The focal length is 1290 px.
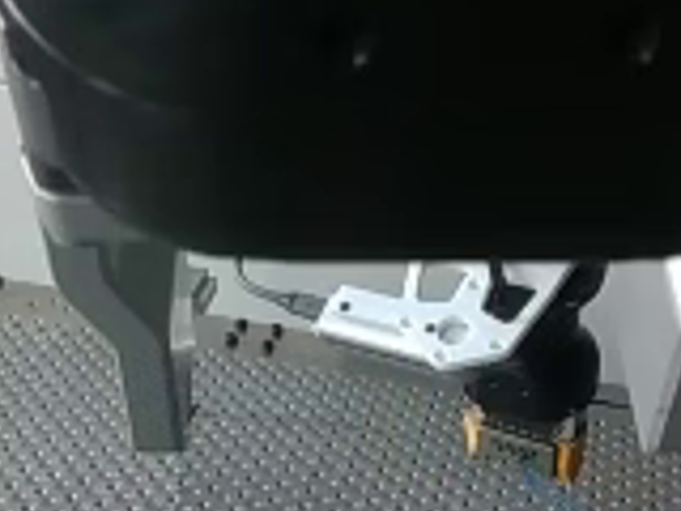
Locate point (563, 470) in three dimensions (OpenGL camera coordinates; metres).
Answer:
(0.124, -0.119, -0.711)

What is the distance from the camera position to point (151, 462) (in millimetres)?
838

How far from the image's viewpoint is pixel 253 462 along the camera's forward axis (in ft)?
2.788

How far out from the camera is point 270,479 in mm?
833

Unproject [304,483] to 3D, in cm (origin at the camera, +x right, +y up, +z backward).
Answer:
(-2.3, -14.8, -83.0)

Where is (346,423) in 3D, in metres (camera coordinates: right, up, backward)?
(0.005, -0.119, -0.909)

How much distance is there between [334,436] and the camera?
89.1 cm

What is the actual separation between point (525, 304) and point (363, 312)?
0.076 meters

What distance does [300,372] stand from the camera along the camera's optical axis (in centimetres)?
97.0

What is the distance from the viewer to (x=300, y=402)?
3.047ft

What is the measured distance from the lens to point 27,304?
1036 millimetres

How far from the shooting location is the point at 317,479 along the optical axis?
839mm

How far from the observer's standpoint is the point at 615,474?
87.7 centimetres

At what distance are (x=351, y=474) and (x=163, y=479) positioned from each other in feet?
0.405
